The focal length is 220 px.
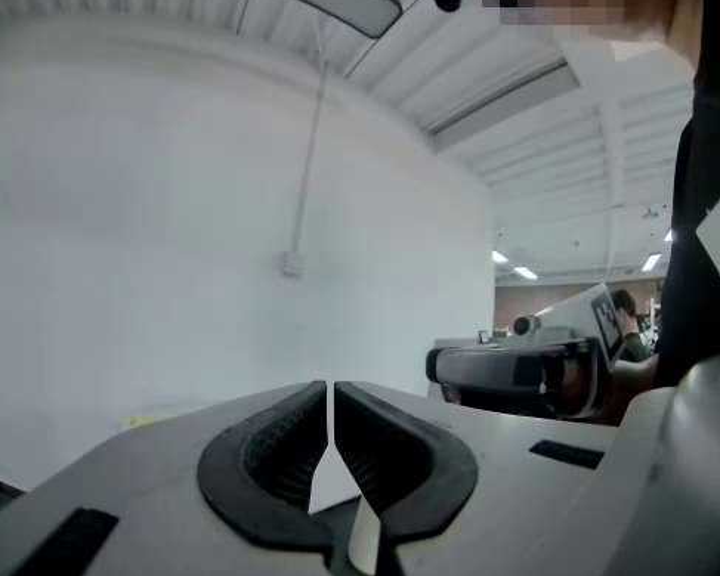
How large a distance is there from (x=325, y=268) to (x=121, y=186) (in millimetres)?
906

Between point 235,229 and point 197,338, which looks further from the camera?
point 235,229

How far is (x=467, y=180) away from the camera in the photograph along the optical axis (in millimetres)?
1895

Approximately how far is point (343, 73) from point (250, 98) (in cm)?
70.5

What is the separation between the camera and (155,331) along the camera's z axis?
58.5 cm

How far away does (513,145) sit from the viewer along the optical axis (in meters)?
1.539

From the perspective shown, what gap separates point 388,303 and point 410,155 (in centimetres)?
103.0

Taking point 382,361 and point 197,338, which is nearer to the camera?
point 197,338

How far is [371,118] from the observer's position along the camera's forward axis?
121.4cm

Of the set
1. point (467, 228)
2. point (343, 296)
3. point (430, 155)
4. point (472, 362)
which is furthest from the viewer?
point (467, 228)

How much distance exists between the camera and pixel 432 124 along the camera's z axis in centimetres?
149.4

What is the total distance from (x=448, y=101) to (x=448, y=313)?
4.931 ft

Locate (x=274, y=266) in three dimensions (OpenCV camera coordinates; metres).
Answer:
(-0.346, -0.086, 0.856)

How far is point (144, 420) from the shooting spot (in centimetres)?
41.8

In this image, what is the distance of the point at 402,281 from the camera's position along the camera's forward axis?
4.255ft

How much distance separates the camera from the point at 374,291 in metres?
1.167

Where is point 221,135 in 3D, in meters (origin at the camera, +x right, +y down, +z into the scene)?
(-0.567, -0.649, 0.703)

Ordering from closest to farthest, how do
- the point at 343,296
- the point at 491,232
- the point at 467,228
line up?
the point at 343,296
the point at 467,228
the point at 491,232

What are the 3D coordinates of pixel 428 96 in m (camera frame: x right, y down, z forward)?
(0.517, -1.298, 1.233)

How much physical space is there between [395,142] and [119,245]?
1595 millimetres

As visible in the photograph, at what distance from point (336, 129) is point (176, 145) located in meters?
0.810

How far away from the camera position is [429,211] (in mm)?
1481
